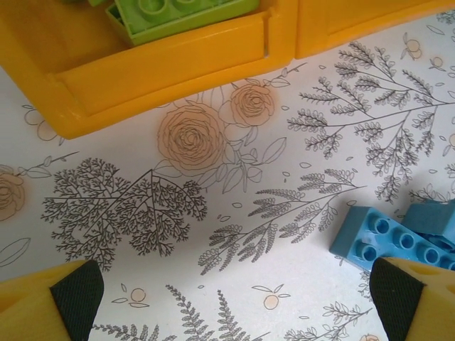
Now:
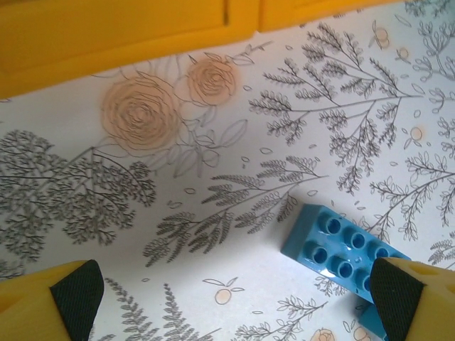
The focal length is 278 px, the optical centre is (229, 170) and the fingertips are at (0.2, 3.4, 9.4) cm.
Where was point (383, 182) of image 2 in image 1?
[423, 190]
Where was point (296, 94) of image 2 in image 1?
[331, 110]
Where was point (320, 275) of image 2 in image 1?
[364, 282]
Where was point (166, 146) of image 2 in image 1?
[214, 165]
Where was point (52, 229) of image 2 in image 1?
[120, 242]
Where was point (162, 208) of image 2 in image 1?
[213, 221]
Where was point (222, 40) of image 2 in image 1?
[262, 69]
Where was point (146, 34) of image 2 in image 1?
[196, 72]
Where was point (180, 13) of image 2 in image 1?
[226, 51]
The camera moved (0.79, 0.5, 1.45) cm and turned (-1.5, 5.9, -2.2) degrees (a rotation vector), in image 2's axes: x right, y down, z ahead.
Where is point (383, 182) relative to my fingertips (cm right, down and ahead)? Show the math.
Same point in image 1: (423, 190)
Lens distortion: small
With the camera's turn undone = (423, 190) rotated by (1.5, -5.9, 2.2) degrees = (382, 188)
Shift in y = 188 - 182 = 6 px, too small to triangulate
Depth ≈ 17.3 cm
Right of the camera = (x - centre x) × depth / focal length = (383 - 229) × 17.3 / 278 = 9.6 cm
Down from the camera = (y - centre y) × depth / focal length = (182 - 170) × 17.3 / 278 = 0.7 cm
From the fingertips = (right, down, depth) - fingertips = (9.6, 0.7, 17.3) - (0.2, 3.4, 9.4) = (9.4, -2.7, 7.9) cm
Between the fingers? no
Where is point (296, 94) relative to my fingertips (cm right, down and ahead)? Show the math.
Same point in image 1: (331, 110)
Lens distortion: small
With the camera's turn undone = (331, 110) rotated by (1.5, -5.9, 2.2) degrees = (302, 108)
Shift in y = 108 - 94 = 14 px
Pixels from centre = 108 - 170 = -62 px
Depth = (focal length × move down - pixels from centre × move ahead) / shift = (278 × 0.5 - (-62) × 1.45) / 14 = (139 - (-89.9)) / 14 = 228.9 / 14 = 16.4 cm
Right of the camera = (x - centre x) × depth / focal length = (296 - 229) × 16.4 / 278 = 4.0 cm
Down from the camera = (y - centre y) × depth / focal length = (94 - 170) × 16.4 / 278 = -4.5 cm
From the fingertips = (right, down, depth) - fingertips = (4.0, -4.5, 16.4) - (0.2, 3.4, 9.4) = (3.8, -7.9, 7.0) cm
Between the fingers? no
